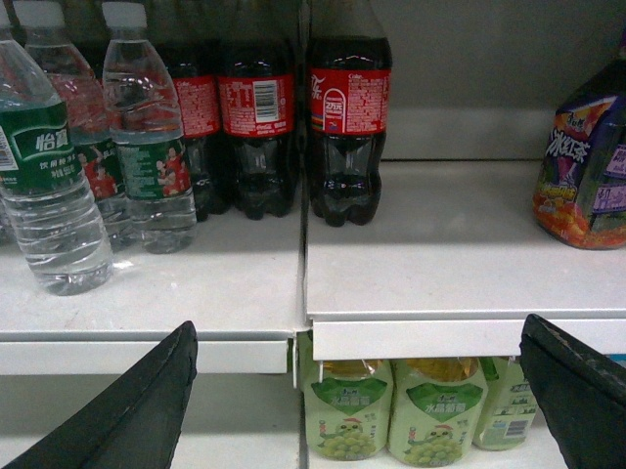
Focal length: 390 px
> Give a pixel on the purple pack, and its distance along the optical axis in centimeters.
(587,166), 36.4 cm
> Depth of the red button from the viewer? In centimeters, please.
No red button in this image.
